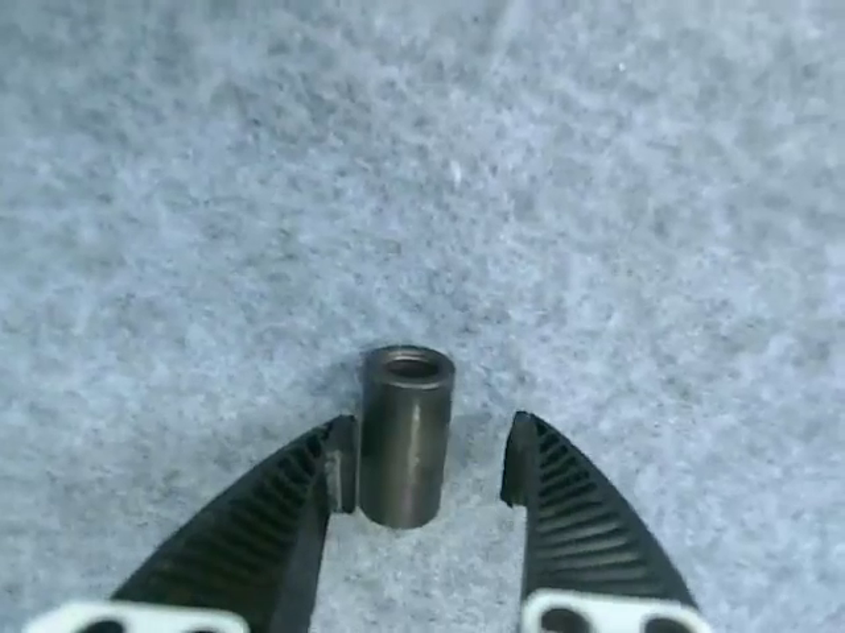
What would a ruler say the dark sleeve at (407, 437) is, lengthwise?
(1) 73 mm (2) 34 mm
(2) 34 mm

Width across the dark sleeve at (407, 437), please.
16 mm.

